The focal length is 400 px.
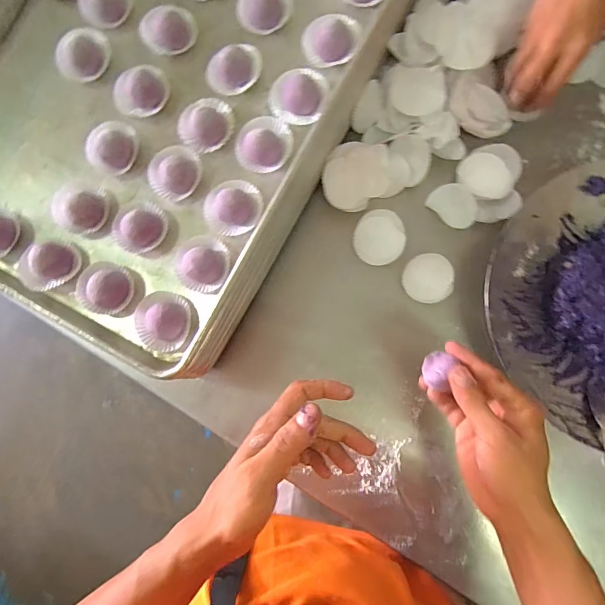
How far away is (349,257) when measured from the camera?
0.50 metres

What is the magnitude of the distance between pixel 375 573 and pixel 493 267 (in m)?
0.35

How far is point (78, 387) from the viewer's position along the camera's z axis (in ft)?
4.48

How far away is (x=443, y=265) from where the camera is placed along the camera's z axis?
47.9 cm

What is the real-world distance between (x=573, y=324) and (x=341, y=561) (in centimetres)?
35.8

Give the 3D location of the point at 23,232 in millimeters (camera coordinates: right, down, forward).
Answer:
(-309, -78, 442)

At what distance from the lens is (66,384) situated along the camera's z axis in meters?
1.38

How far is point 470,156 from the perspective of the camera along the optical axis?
49.3 cm

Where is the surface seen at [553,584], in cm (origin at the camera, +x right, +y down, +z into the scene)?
(18.0, 20.3, 28.6)

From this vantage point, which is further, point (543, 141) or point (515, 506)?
point (543, 141)

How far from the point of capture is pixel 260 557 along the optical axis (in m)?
0.42

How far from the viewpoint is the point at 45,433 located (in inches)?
53.27

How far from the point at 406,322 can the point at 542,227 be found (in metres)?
0.19

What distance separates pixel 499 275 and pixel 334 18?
32.5 centimetres

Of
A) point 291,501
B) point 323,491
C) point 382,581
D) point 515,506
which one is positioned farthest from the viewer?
point 291,501

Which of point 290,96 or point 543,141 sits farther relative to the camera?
point 543,141

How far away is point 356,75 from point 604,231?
33.7 cm

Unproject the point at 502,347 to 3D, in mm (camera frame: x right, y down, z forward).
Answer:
(217, 49, 433)

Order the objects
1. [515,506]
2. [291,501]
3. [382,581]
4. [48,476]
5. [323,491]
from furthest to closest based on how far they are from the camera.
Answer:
[48,476], [291,501], [323,491], [382,581], [515,506]

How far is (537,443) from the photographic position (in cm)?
31.3

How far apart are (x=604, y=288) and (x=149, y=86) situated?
1.799ft

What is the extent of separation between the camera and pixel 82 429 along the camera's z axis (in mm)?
1365

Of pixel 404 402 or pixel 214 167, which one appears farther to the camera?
pixel 404 402
